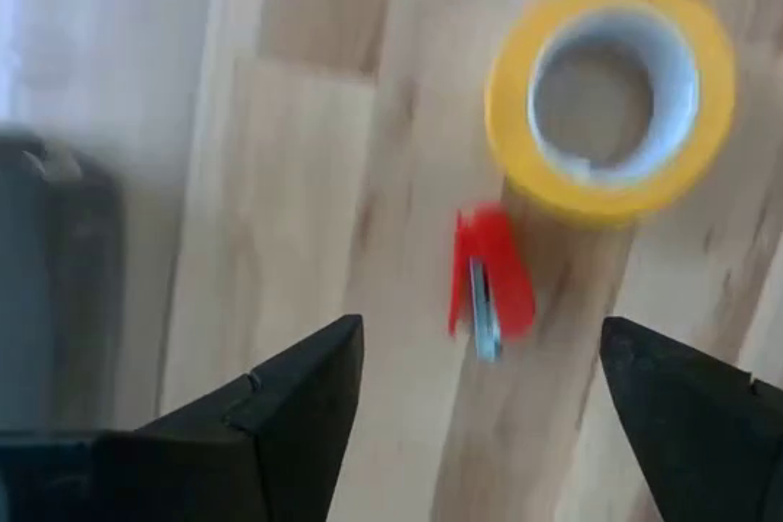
After turning the image a quarter turn counterclockwise, would the yellow tape roll located at x=612, y=105 sit above or below the small red staple remover located at x=490, y=283?
A) above B) below
A
If you stood in front of the camera, facing it, which way, right or left, would you turn your head to look straight at the yellow tape roll located at x=612, y=105?
A) right B) left
B
Ranked by vertical place in the image, with rank 1 nearest the top edge, which of the yellow tape roll located at x=612, y=105 or the small red staple remover located at x=490, y=283 has the lower-numbered rank?
A) the yellow tape roll B) the small red staple remover
A
